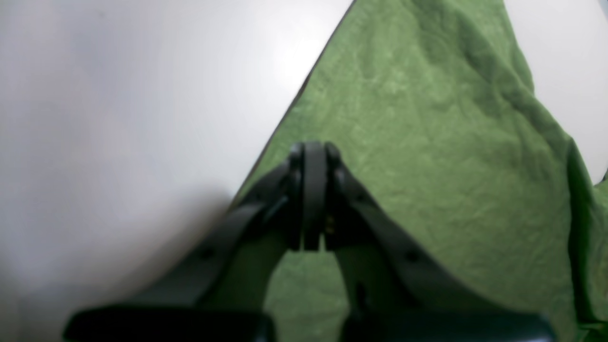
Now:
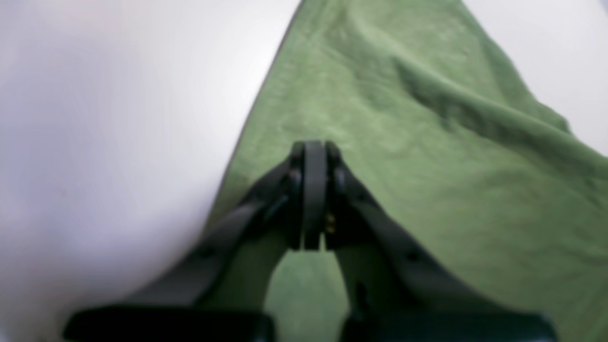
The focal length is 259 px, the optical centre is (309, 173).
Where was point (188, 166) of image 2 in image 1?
[233, 22]
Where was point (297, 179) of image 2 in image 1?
on the gripper
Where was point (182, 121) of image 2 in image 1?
out of view
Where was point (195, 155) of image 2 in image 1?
[241, 13]
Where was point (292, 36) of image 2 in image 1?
out of view
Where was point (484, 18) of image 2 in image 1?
out of view
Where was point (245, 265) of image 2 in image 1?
on the gripper
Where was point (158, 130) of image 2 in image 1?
out of view
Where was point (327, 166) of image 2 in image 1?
on the gripper
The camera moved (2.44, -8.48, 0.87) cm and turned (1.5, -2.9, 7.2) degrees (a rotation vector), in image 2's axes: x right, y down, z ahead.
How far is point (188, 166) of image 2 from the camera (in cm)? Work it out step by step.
Match in image 1: (233, 22)
Lens distortion: small
Corrected for the turn = (233, 22) rotated by (-1.5, 2.9, -7.2) degrees = (231, 43)
Shift in y = 43 - 166 = -123 px
Pixels from centre = 43 - 173 = -130 px
Depth = (focal length × move down - pixels from centre × move ahead) / shift = (259 × (-8.48) - (-130) × 0.87) / (-123) = (-2196.32 - (-113.1)) / (-123) = -2083.22 / (-123) = 16.9 cm
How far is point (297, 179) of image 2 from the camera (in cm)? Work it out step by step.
Match in image 1: it moves with the camera, so can't triangulate
Estimated depth ≈ 9.7 cm
